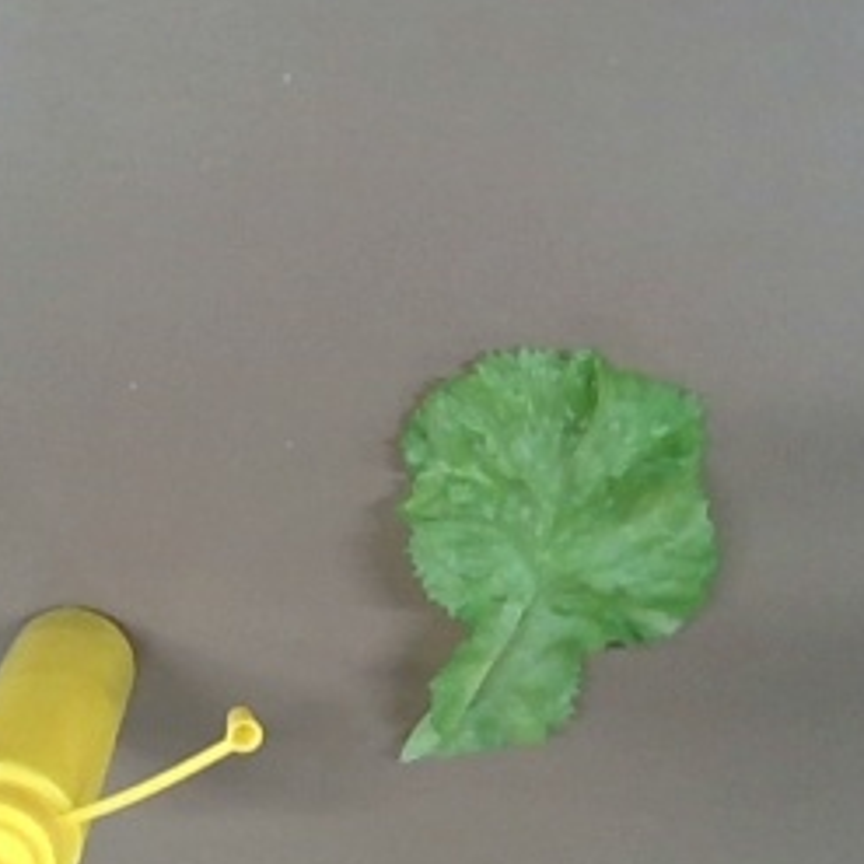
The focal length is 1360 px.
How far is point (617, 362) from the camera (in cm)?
49.3
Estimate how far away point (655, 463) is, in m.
0.491
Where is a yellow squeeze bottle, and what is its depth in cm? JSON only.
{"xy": [1, 820], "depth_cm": 37.2}
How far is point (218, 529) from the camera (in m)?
0.507
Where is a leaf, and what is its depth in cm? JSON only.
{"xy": [561, 522], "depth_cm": 49.4}
